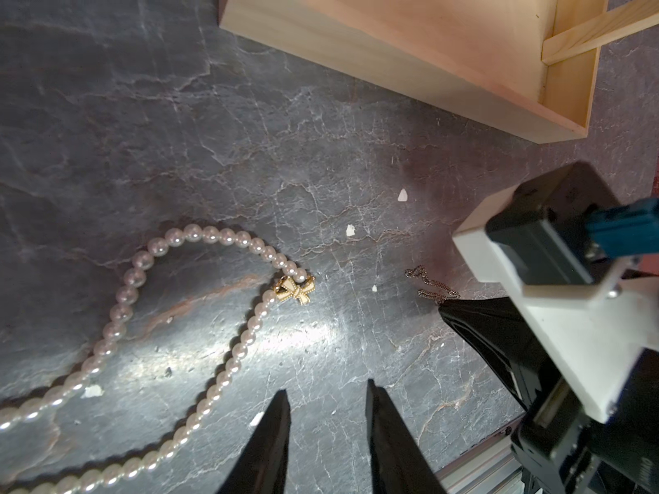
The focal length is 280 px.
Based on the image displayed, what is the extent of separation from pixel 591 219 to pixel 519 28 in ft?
0.73

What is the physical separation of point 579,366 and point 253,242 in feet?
0.50

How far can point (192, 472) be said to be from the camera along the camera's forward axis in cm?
14.4

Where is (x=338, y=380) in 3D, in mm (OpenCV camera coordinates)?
(6, 83, 185)

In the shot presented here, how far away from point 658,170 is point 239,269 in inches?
30.64

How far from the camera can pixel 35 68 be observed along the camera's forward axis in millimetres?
97

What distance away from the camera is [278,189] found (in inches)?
5.80

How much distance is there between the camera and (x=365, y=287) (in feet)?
0.61

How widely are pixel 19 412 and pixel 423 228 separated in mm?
225

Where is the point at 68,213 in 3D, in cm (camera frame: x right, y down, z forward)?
(-10.0, -1.2, 10.7)

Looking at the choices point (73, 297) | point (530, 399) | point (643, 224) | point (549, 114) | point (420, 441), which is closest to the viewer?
point (643, 224)

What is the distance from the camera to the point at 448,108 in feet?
0.66

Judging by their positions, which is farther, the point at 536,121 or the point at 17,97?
the point at 536,121

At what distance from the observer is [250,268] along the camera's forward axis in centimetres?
14.5

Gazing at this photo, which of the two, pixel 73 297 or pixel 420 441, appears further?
pixel 420 441

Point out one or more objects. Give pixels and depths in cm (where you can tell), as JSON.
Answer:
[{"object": "pearl necklace", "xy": [121, 307]}, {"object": "gold bow clasp", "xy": [295, 291], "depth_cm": 15.3}]

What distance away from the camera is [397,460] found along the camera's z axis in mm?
65

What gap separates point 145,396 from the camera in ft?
0.42
